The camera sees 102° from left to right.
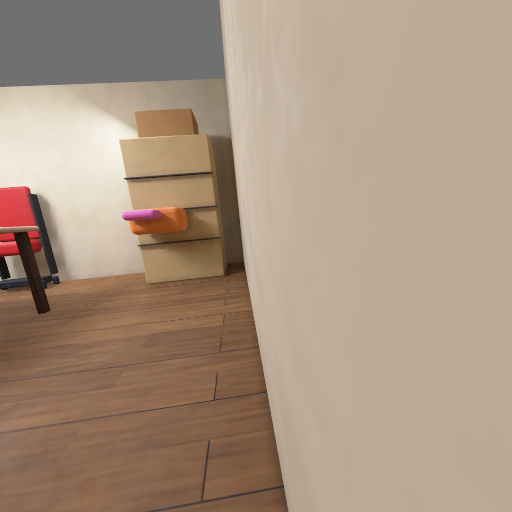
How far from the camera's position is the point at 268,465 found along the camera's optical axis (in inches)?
21.58

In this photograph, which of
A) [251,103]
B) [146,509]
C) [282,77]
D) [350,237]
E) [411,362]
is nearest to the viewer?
[411,362]

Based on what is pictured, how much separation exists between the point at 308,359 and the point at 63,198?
3.769 meters

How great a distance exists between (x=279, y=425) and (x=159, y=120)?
2724 mm

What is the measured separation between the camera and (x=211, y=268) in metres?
2.393

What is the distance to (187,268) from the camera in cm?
236.6

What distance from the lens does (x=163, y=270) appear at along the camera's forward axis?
234.5 centimetres

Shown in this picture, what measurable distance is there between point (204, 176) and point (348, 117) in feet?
7.702

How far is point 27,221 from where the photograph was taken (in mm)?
2592

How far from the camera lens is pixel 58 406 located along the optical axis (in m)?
0.797

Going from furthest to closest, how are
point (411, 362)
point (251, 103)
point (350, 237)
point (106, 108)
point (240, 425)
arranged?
1. point (106, 108)
2. point (240, 425)
3. point (251, 103)
4. point (350, 237)
5. point (411, 362)

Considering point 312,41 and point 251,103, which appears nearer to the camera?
point 312,41

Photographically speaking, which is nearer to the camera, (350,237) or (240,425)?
(350,237)

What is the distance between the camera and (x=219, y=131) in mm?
2776

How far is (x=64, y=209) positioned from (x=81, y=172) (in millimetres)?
555

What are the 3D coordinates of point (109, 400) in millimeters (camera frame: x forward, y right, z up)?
(803, -573, -566)

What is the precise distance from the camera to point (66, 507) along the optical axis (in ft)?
1.642

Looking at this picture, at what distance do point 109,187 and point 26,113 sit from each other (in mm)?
1222

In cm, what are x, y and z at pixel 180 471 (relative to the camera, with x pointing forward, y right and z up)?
(55.2, -20.3, -58.0)

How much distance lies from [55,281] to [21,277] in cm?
63.7

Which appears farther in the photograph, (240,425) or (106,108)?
(106,108)

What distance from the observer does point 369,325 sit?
0.081m

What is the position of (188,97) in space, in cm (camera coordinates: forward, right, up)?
(267.1, -87.8, 206.3)
